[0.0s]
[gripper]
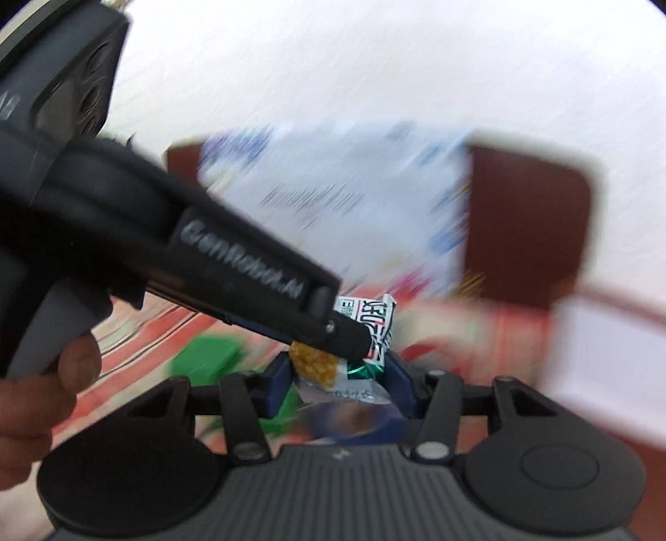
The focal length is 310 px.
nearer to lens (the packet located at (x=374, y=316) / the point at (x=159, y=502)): the point at (x=159, y=502)
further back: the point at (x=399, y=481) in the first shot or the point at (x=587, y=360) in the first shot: the point at (x=587, y=360) in the first shot
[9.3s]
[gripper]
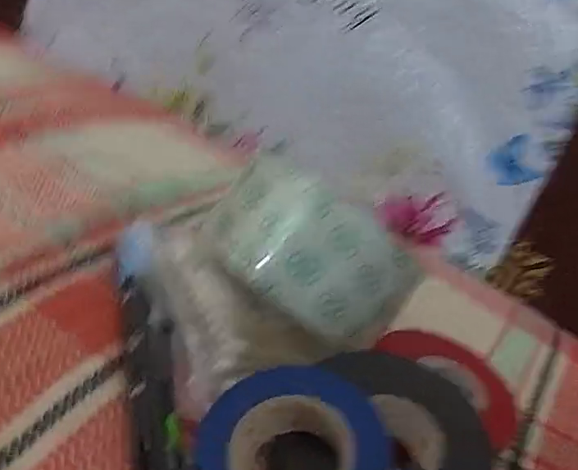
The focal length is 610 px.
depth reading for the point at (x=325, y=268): 8.5 inches
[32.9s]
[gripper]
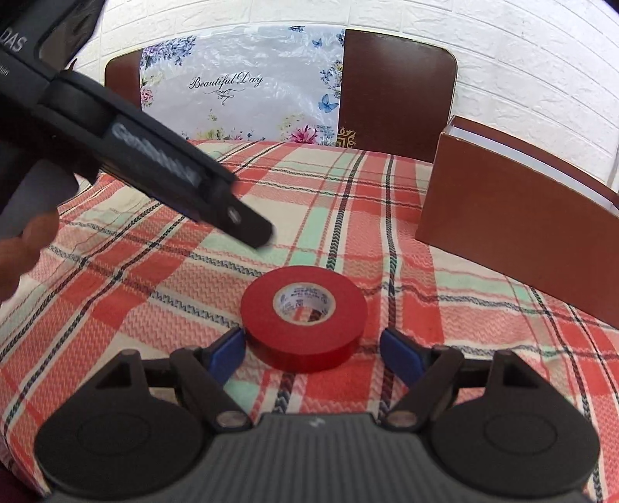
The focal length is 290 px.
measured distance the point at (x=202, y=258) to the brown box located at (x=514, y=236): 10.1 inches
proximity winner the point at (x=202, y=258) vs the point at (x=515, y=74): the point at (x=202, y=258)
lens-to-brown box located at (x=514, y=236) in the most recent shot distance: 8.0 inches
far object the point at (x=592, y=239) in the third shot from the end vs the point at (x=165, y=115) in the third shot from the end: the point at (x=165, y=115) in the third shot from the end
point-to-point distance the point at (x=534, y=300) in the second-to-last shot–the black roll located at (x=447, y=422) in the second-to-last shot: 9.4 inches
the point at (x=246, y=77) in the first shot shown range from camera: 18.8 inches
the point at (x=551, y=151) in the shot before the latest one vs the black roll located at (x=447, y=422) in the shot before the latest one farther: the point at (x=551, y=151) in the shot before the latest one
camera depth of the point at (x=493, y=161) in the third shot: 7.1 inches
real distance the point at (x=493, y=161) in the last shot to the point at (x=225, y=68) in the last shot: 20.4 inches
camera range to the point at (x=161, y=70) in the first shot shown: 21.3 inches
